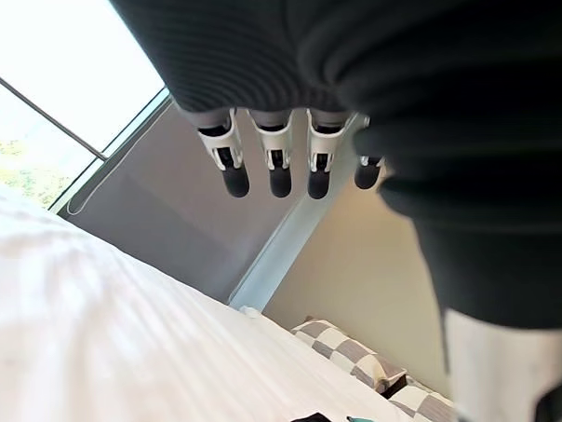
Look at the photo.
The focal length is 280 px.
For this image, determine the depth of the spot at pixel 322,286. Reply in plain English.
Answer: I'd estimate 127.8 centimeters.
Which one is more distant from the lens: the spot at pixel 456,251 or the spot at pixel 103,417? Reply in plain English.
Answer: It would be the spot at pixel 103,417.
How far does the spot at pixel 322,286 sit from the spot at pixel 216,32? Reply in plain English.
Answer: The distance is about 128.5 centimeters.
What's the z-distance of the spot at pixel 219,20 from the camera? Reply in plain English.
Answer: I'd estimate 7.0 centimeters.
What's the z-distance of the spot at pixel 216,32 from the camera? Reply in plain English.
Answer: Roughly 7.2 centimeters.
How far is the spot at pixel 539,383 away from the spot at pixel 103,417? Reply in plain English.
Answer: Around 18.1 centimeters, point to point.
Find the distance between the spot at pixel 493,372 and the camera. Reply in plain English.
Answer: About 7.2 centimeters from the camera.
